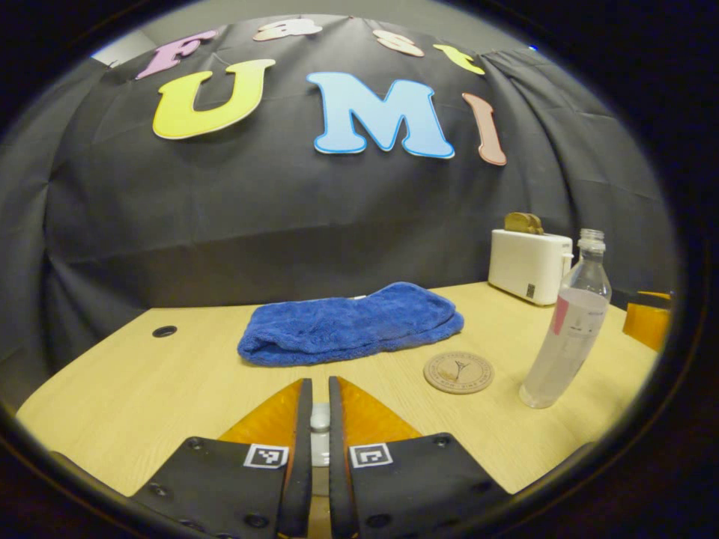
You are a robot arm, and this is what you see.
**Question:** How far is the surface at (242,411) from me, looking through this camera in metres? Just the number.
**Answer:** 0.198

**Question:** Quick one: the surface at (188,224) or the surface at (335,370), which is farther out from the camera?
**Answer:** surface at (188,224)

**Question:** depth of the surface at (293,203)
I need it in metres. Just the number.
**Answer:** 0.500

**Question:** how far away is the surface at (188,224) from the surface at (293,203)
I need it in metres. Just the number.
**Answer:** 0.257

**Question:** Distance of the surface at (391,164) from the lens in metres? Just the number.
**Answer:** 0.538

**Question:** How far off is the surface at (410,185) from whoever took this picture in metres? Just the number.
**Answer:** 0.562

